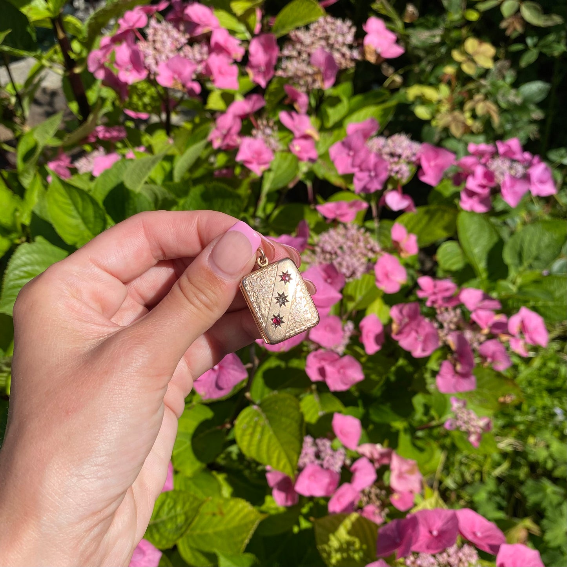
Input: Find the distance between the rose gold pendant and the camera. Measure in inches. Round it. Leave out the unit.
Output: 8
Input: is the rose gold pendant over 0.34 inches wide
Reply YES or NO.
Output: YES
